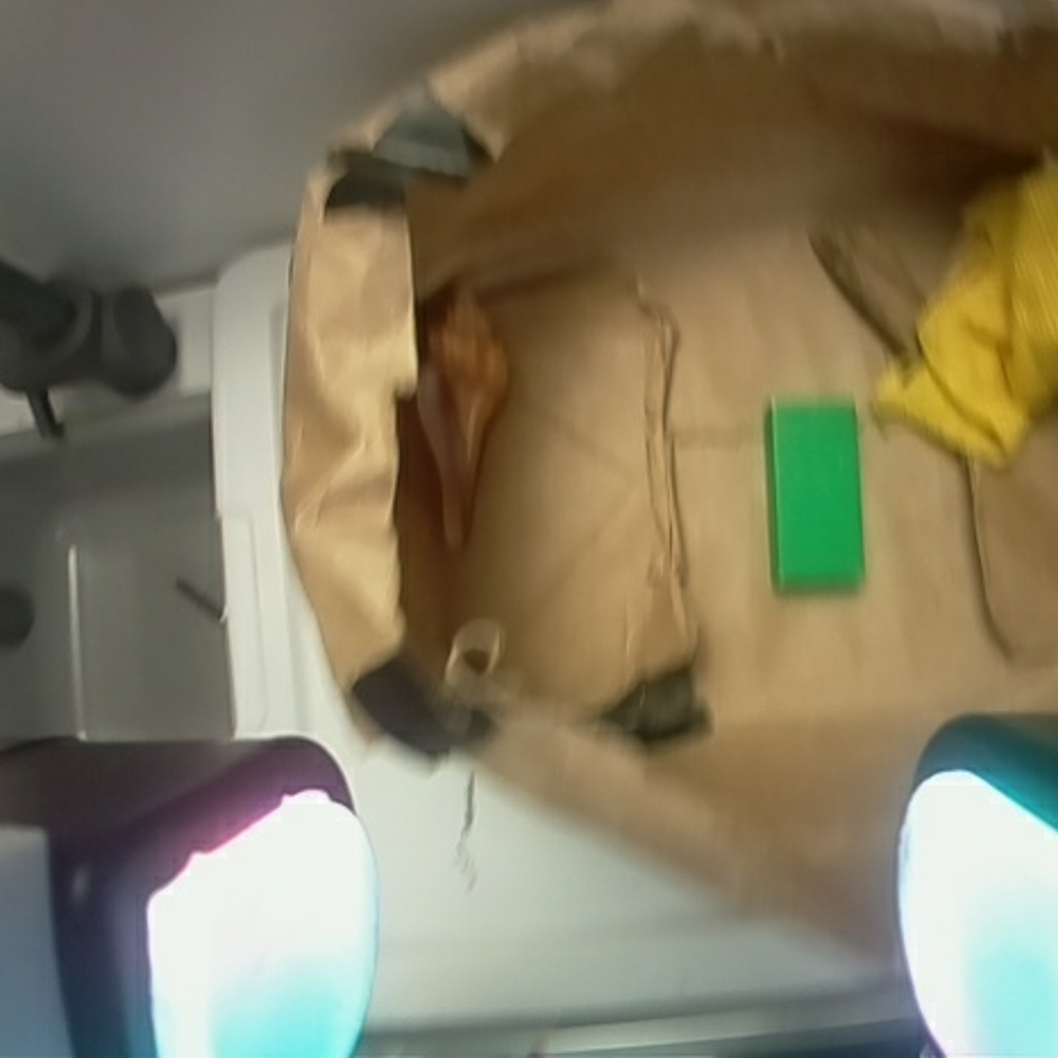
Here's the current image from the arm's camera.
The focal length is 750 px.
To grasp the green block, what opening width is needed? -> 2.9 cm
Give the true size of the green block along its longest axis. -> 6.3 cm
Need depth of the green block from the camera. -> 24.6 cm
